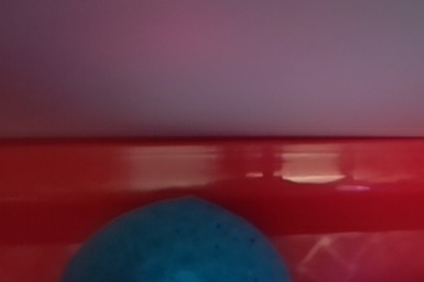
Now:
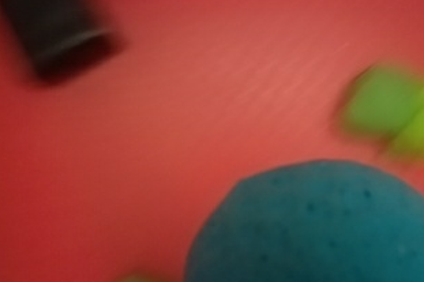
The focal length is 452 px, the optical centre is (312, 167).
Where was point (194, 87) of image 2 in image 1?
out of view
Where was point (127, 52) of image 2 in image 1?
out of view
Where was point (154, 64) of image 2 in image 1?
out of view
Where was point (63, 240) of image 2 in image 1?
out of view
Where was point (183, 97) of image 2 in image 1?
out of view
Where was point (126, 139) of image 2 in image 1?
out of view
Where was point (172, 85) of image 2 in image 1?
out of view
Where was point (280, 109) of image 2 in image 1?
out of view
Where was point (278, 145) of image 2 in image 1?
out of view
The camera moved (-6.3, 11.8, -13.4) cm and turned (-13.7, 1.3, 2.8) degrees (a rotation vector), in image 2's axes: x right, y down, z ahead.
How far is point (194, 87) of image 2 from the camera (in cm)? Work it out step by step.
Match in image 1: out of view, so can't triangulate
Depth by eye: about 23.6 cm
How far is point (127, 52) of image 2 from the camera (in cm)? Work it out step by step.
Match in image 1: out of view, so can't triangulate
Depth by eye: about 22.9 cm
